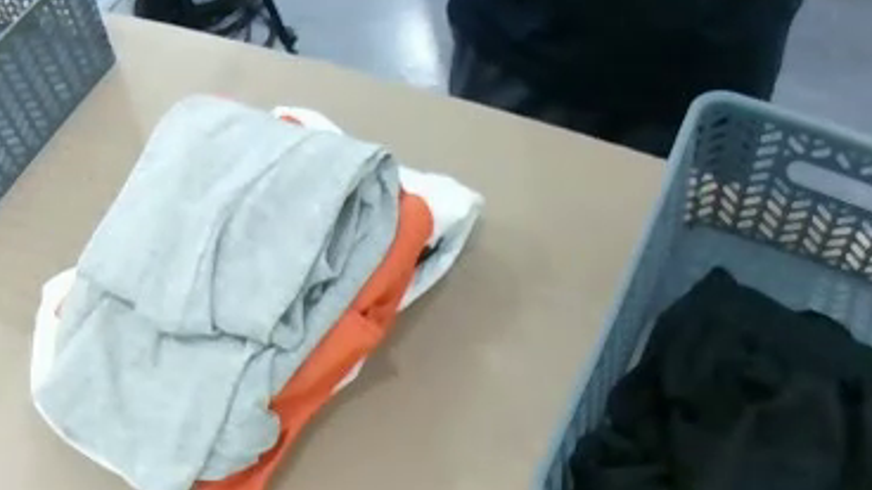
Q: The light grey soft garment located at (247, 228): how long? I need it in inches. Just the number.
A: 9.5
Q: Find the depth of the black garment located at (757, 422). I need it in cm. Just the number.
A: 46.3
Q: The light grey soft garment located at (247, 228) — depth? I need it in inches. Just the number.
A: 19.3
